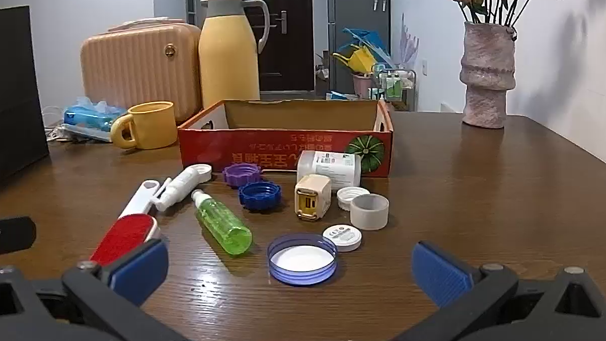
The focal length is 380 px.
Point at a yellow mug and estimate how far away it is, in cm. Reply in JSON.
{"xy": [151, 128], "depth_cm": 69.7}
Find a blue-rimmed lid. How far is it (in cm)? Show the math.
Pixel: (302, 260)
Opposite edges: (268, 259), (336, 259)
Size in the image = 336 − 268 = 68 px
Actual size ≈ 6.7 cm
Distance = focal length × actual size / size in the image = 380 × 6.7 / 68 = 37.4 cm
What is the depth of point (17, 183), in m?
0.560
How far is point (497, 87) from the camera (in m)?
0.739
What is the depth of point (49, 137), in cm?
79.9
